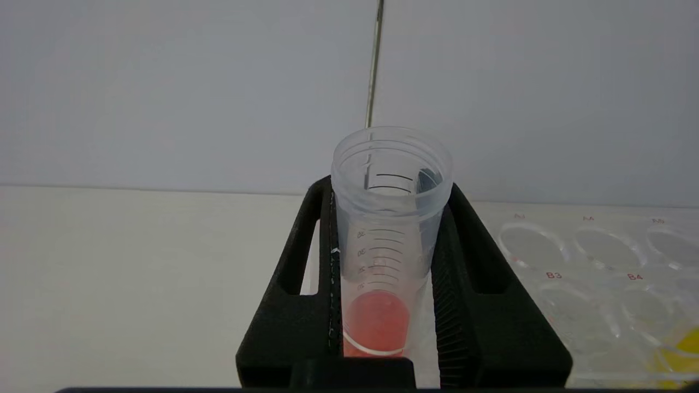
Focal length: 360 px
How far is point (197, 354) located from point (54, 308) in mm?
89 mm
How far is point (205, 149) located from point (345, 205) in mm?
196 mm
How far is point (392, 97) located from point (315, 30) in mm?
64 mm
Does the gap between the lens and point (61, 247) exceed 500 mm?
Nope
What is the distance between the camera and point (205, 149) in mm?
260 mm
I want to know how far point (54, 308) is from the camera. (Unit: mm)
195 mm
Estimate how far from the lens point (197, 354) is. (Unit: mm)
180 mm
